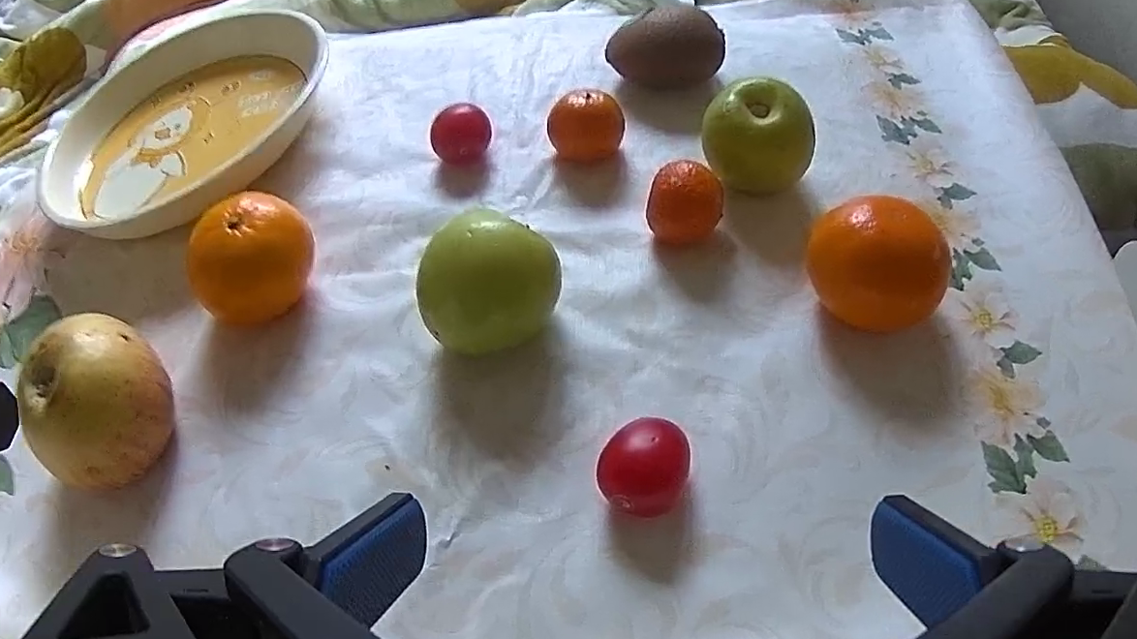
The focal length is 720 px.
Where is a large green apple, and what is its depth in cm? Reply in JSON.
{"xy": [486, 289], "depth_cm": 24.7}
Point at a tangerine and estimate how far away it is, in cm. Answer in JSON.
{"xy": [878, 261], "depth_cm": 25.8}
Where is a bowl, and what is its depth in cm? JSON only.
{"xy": [196, 117], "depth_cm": 37.0}
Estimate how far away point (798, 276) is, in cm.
29.9
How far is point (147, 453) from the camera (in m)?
0.23
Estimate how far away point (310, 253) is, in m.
0.28
